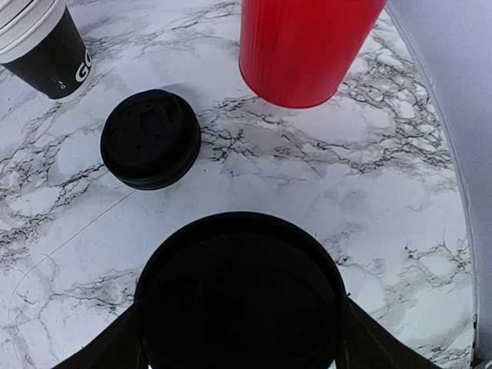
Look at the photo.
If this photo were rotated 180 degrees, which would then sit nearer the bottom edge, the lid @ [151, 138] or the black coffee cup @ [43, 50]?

the black coffee cup

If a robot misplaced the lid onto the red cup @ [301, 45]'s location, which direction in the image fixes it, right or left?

left

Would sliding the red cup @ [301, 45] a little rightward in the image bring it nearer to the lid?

no

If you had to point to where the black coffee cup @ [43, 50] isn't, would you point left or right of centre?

right

